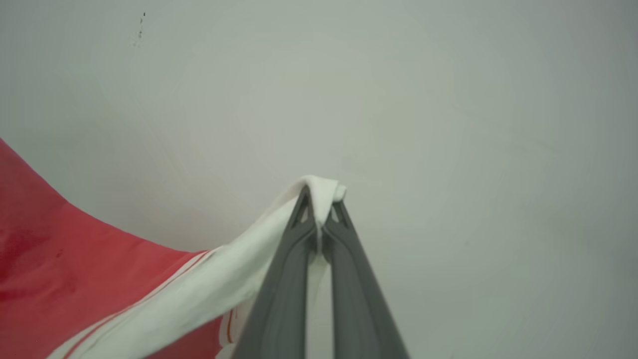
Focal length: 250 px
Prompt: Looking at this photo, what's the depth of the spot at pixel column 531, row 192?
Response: 30.2 centimeters

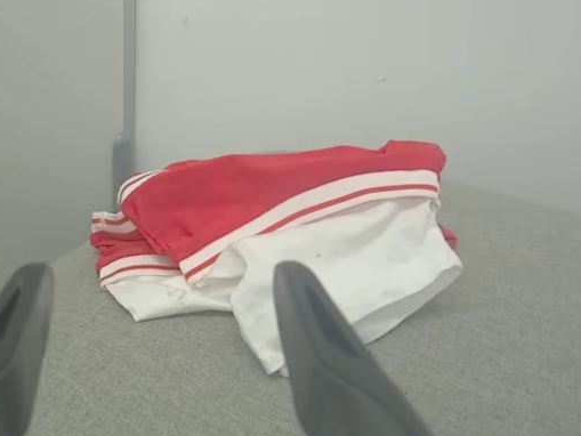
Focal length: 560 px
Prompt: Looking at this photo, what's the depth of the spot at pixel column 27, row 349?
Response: 8.1 centimeters

